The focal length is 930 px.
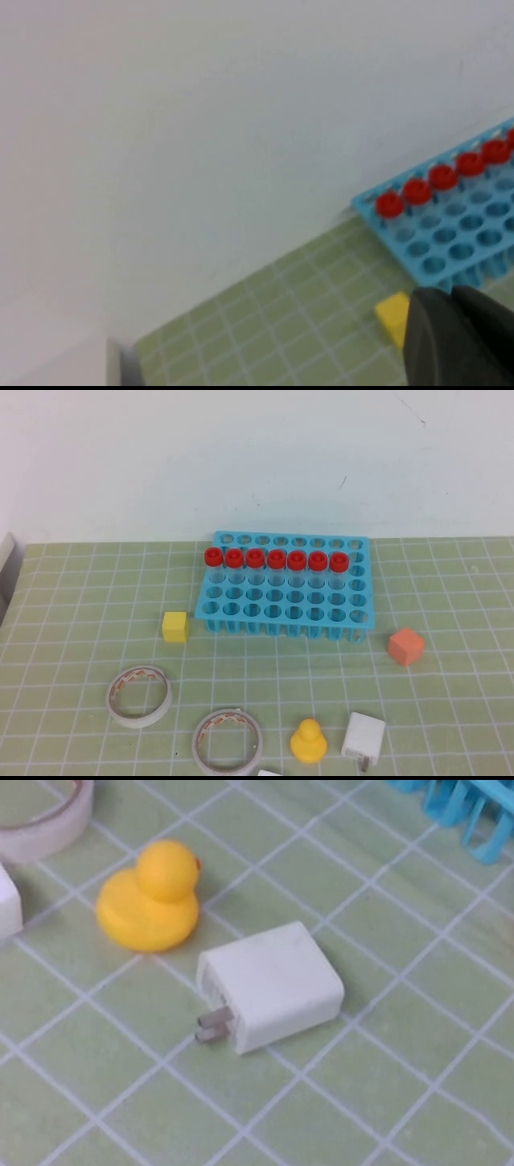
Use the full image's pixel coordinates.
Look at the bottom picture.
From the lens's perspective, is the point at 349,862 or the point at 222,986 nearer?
the point at 222,986

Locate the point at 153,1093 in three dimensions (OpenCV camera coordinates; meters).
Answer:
(-0.045, 0.053, 0.408)

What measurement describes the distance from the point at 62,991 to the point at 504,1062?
0.21 metres

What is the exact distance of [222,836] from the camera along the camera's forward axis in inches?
19.93

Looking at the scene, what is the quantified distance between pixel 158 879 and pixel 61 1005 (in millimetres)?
73

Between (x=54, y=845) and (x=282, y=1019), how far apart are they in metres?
0.15

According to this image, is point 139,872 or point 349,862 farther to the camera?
point 349,862

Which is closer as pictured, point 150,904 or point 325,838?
point 150,904

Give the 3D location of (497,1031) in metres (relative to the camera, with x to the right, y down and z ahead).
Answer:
(0.119, 0.029, 0.461)

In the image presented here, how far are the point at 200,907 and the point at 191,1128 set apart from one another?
0.12 metres

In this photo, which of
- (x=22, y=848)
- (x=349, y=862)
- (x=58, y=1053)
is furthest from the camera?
(x=349, y=862)

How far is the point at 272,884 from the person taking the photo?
0.49 metres

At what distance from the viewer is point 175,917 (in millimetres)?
444

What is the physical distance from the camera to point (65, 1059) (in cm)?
41.0

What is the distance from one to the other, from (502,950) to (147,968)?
0.19 metres

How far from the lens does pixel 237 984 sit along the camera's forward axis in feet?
1.36

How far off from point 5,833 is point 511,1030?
0.872 ft

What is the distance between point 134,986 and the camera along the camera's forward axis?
43.9cm

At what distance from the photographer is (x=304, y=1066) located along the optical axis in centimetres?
43.0

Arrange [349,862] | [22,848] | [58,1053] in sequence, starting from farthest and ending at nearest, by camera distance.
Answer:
1. [349,862]
2. [22,848]
3. [58,1053]

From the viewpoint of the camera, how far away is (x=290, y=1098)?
0.42 metres

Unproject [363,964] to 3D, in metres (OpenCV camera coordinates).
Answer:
(0.054, -0.004, 0.471)

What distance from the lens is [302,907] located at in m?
0.49
